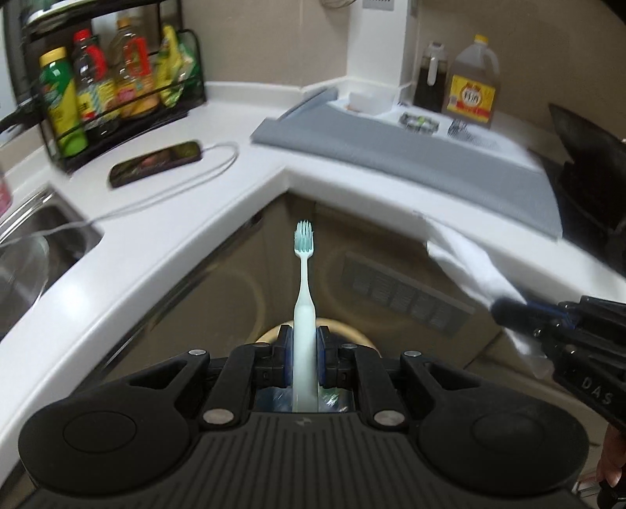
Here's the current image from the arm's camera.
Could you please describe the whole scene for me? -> A black gripper holds a pale green toothbrush upright in front of a white kitchen counter. On the counter are a rack of bottles, a dark phone with a white cable, and a grey mat, with part of a sink on the left and a dark wok on the right. Another black gripper at the right holds a piece of white, tissue-like material.
please estimate depth for the oil jug at pixel (472, 90)
(Unit: centimeters) Number only. -> 53.9
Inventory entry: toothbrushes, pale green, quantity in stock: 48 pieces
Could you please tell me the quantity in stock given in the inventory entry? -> The quantity in stock is 48 pieces.
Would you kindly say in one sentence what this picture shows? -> The picture shows a black gripper holding a pale green toothbrush in a kitchen with a white corner counter.
